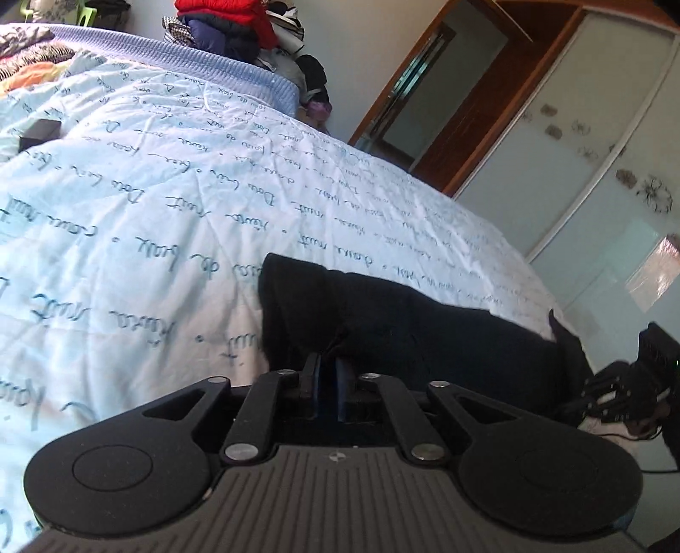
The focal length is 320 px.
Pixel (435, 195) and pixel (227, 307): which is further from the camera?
pixel (435, 195)

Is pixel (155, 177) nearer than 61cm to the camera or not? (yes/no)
yes

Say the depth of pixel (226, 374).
roughly 17.2cm

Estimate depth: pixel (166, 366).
roughly 15.3cm

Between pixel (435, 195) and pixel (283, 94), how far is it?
roughly 62.7cm

